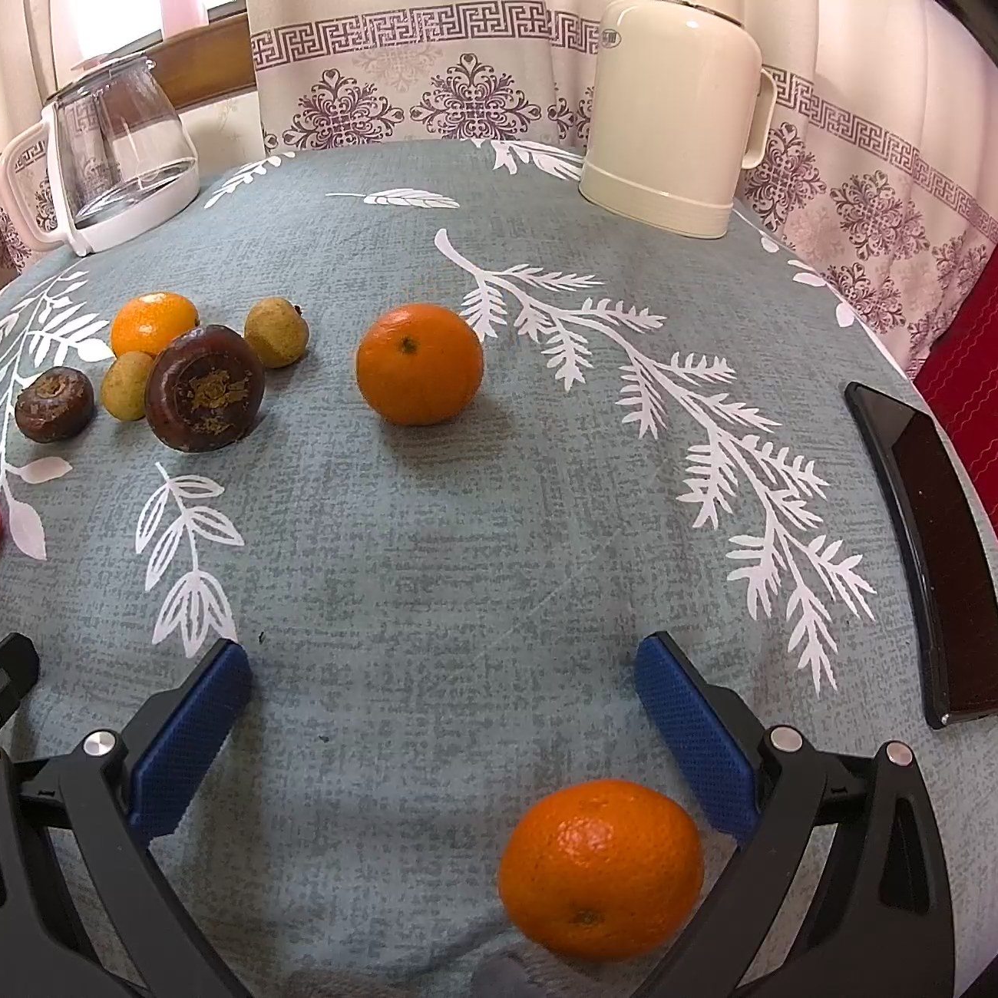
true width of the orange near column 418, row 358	4.0cm
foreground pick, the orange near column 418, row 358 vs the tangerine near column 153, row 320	the orange
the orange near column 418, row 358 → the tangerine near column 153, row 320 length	12.1cm
